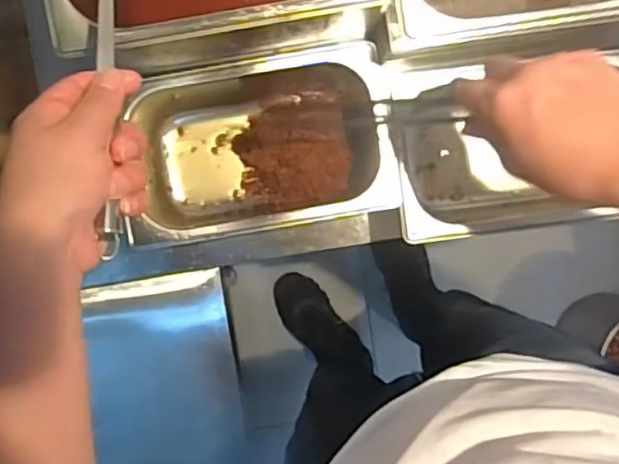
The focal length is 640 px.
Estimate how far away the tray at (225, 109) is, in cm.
67.3
